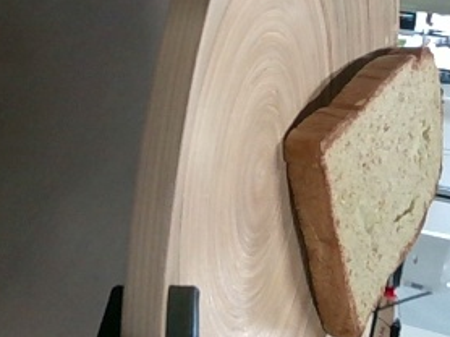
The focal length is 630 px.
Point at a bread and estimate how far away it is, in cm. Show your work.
Location: (363, 157)
Edges: (363, 67), (363, 332)
Span in the image = 332 - 67 = 265 px
Physical span: about 13.2 cm
Depth = focal length * physical span / span in the image = 630 * 13.2 / 265 = 31.4 cm
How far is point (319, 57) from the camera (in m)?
0.293
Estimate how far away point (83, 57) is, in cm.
27.8
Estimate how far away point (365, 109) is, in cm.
29.1
